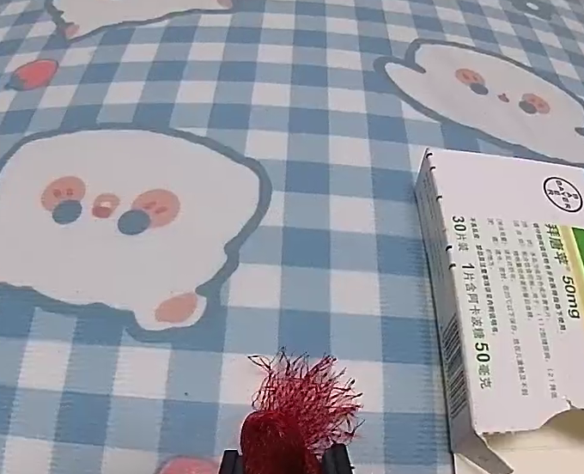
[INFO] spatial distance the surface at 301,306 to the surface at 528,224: 7 cm
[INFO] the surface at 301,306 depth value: 15 cm
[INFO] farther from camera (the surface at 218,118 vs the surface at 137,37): the surface at 137,37
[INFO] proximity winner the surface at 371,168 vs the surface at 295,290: the surface at 295,290
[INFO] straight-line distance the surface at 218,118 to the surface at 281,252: 7 cm
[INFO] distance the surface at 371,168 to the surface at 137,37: 13 cm
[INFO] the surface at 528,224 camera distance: 15 cm
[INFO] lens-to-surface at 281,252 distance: 16 cm
